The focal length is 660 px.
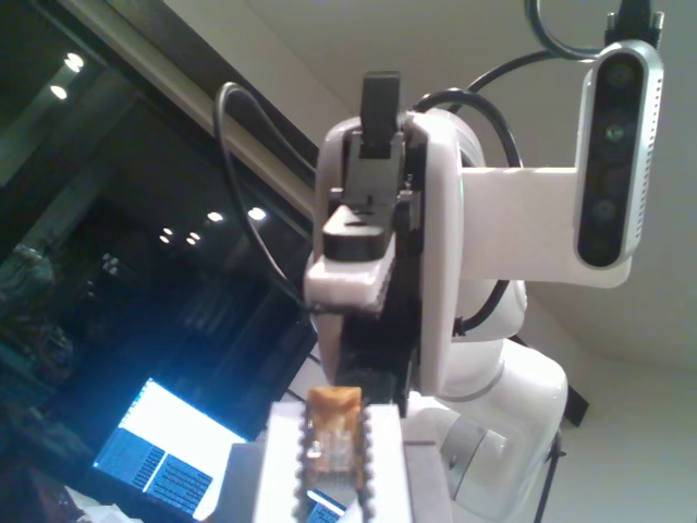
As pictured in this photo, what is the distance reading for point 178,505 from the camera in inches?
83.16

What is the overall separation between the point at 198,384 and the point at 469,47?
1773 millimetres

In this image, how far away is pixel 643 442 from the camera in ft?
9.846

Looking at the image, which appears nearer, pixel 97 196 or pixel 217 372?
pixel 97 196

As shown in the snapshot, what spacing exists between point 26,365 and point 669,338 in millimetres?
2622

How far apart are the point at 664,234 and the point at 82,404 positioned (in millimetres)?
2225

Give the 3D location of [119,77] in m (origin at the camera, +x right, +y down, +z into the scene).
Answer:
(-0.825, -0.675, 2.397)

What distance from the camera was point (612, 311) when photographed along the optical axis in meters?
2.881

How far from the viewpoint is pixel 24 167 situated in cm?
249.2

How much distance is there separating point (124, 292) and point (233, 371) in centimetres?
57.6

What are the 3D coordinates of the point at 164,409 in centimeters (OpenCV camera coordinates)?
(-58.3, 44.9, 210.6)

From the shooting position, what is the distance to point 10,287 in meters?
2.508

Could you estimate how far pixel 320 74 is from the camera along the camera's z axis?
227.6 centimetres

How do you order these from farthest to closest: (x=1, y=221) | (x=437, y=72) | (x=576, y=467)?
(x=576, y=467) > (x=1, y=221) > (x=437, y=72)

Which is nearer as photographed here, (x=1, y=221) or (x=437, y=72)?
(x=437, y=72)

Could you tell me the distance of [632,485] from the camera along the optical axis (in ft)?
9.531

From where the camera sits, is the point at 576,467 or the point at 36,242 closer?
the point at 36,242

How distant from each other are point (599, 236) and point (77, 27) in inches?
90.00

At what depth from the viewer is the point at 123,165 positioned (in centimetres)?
263.5

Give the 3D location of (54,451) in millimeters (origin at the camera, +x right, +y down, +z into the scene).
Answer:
(-1110, 697, 2525)

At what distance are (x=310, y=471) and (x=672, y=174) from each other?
210.3 cm

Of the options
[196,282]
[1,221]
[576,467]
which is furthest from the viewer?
[576,467]

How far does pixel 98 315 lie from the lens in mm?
2669
